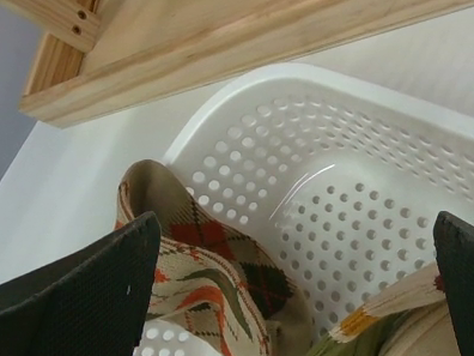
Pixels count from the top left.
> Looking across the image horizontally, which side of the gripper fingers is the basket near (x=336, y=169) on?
Right.
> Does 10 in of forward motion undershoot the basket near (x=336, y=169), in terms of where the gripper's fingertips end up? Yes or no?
No.
